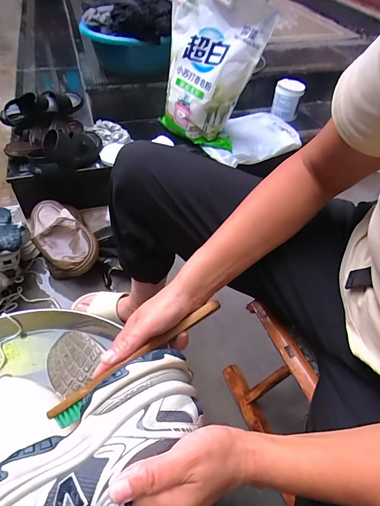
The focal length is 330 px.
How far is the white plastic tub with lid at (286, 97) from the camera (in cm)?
127.4
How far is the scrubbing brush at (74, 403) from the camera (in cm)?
38.3
